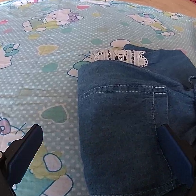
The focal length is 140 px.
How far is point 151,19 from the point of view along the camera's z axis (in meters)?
0.323

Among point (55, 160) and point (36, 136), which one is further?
point (55, 160)

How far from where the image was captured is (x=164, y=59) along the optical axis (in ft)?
0.602

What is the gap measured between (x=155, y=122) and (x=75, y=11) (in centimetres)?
31.1

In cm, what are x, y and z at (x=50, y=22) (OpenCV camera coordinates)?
(-10.4, -16.1, 26.3)

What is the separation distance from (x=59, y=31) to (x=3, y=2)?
0.341m

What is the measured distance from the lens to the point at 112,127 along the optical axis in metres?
0.111

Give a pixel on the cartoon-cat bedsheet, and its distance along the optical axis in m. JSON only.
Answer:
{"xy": [7, 79], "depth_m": 0.174}

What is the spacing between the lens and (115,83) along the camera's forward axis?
0.130 m

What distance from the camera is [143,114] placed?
0.115 metres

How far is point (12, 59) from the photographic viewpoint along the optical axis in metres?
0.197

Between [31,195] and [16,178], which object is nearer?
[16,178]

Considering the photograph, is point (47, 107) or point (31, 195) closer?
point (31, 195)

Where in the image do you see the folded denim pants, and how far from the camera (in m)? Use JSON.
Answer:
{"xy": [123, 129], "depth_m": 0.110}

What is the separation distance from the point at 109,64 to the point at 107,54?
2.2 centimetres

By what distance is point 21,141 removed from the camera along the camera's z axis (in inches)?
3.27

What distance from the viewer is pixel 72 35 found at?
0.786 ft

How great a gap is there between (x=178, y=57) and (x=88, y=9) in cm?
24.7

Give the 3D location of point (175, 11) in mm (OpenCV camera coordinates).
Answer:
(312, -338, 428)
